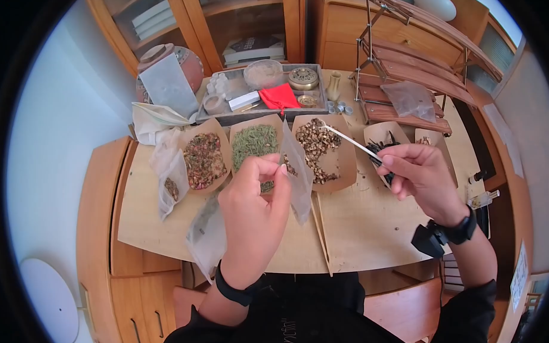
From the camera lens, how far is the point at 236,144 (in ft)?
1.221

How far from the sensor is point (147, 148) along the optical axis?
43.2cm

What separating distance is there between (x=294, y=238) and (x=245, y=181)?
0.632 ft

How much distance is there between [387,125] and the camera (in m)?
0.356

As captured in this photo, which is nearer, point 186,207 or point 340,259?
point 340,259

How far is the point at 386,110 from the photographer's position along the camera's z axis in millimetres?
357

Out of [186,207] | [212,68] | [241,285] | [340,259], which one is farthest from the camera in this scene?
[212,68]

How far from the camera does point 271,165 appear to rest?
19.9cm

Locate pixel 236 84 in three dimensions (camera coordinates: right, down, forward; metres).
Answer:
(-0.112, -0.250, 0.477)

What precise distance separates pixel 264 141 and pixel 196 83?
0.877 feet

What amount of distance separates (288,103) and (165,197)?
325mm

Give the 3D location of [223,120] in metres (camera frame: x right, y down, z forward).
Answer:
(-0.119, -0.121, 0.408)

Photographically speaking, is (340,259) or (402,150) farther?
(340,259)

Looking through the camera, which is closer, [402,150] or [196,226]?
[402,150]

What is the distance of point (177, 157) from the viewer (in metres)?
0.336

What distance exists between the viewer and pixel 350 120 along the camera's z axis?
40.2cm

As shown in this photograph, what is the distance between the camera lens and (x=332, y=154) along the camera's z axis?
1.196 feet

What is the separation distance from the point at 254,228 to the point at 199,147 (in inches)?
11.72

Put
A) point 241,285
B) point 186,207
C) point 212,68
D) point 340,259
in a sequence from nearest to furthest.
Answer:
1. point 241,285
2. point 340,259
3. point 186,207
4. point 212,68

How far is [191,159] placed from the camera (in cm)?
37.6

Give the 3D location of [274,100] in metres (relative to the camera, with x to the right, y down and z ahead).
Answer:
(-0.001, -0.157, 0.382)

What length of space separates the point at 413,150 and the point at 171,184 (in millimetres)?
442

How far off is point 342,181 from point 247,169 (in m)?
0.218
